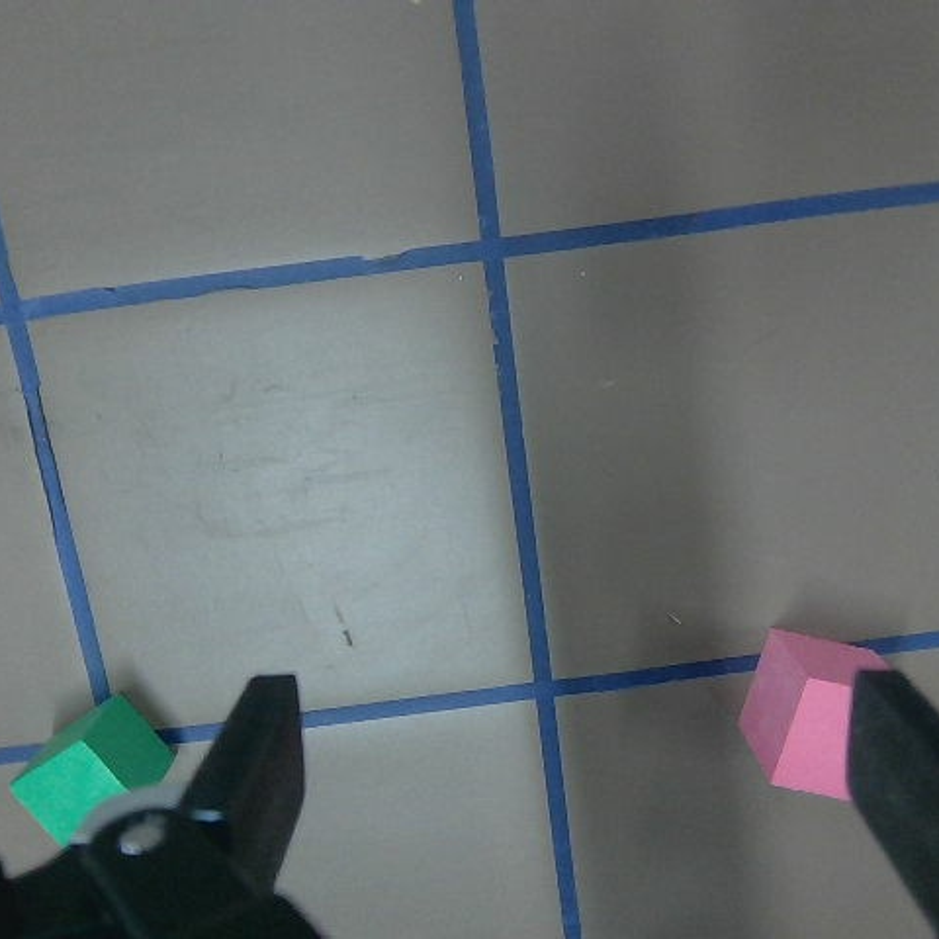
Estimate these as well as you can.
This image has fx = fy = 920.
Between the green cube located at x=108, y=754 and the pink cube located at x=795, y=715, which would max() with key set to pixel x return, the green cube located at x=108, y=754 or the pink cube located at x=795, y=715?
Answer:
The pink cube
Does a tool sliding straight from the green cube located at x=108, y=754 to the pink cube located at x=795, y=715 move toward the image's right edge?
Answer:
Yes
